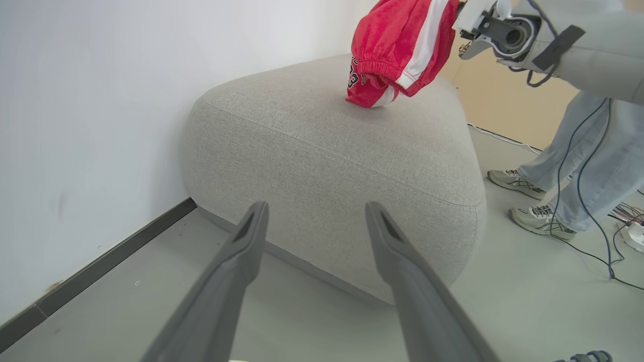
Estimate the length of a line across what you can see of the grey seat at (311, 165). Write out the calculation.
Actual span ≈ 52.3 cm
Edge pixels: (182, 133), (486, 209)
Apparent span = √((486 − 182)² + (209 − 133)²) = 313 px
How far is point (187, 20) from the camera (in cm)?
40.4
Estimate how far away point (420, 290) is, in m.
0.07
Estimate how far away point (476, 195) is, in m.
0.36
